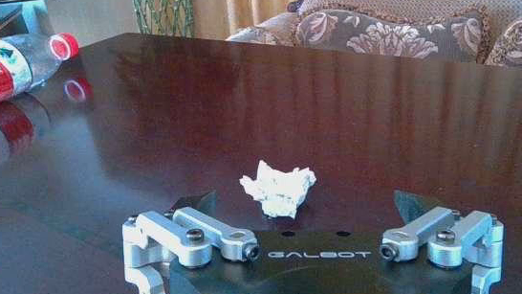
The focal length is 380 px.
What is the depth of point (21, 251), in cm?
21.9
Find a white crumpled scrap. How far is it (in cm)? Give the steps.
Location: (278, 188)
Edges: (271, 216), (279, 171)
Size in pixels = sqrt((279 - 271)^2 + (216 - 171)^2) = 46 px
Real size: about 2.7 cm
Depth = focal length * real size / size in pixels = 380 * 2.7 / 46 = 22.3 cm
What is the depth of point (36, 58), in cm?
43.6
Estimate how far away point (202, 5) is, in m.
2.660
